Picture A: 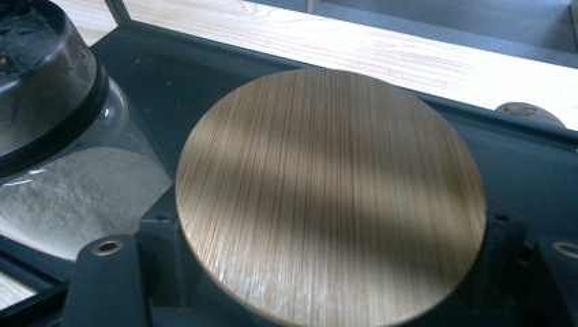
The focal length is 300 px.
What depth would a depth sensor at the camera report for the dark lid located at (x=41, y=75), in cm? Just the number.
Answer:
6.5
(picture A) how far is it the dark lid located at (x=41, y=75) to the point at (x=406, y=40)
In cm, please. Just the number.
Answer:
26.9
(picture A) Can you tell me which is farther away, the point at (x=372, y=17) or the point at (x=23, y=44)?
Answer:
point at (x=372, y=17)
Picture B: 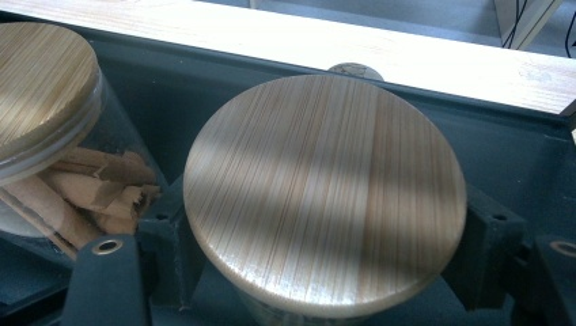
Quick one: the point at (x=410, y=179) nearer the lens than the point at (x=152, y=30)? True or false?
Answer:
True
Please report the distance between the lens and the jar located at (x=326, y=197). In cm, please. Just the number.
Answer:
6.7
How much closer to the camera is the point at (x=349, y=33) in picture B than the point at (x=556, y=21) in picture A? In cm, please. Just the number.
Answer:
111.3
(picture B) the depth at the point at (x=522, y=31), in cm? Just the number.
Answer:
116.5
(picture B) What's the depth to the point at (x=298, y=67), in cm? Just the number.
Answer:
21.0
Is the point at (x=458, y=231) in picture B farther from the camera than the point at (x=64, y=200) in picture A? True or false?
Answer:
False
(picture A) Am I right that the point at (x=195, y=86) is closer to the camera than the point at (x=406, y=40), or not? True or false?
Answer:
True
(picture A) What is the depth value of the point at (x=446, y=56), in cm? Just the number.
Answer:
25.0
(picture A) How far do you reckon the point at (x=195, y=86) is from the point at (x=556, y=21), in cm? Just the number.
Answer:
186.3
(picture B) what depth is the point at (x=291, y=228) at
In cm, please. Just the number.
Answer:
6.2
